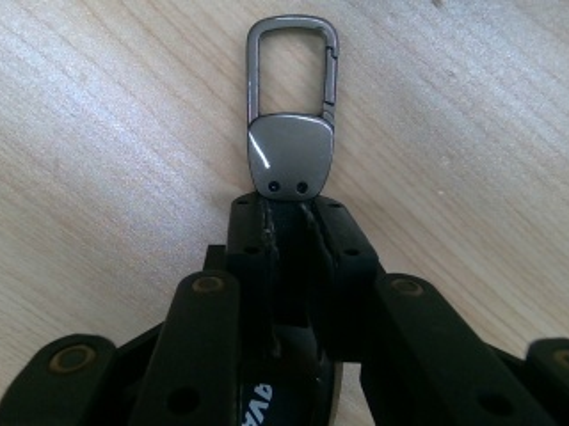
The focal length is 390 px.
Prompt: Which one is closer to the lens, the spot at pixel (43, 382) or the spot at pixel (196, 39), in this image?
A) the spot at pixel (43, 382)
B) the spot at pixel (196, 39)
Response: A

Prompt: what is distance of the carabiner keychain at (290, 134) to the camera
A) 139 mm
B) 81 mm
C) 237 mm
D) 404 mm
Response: B

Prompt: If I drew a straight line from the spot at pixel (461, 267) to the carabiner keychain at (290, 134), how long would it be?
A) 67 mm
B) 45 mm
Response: A

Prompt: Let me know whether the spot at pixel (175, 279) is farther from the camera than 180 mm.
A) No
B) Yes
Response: A

